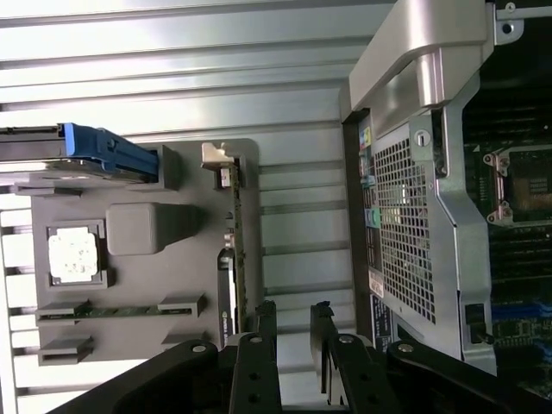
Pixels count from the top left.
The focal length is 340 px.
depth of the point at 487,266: 16.5 cm
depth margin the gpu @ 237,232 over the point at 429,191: 7.3 cm
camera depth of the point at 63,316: 30.1 cm
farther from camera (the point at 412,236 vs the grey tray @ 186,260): the grey tray @ 186,260
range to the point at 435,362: 9.3 cm
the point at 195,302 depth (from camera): 30.4 cm
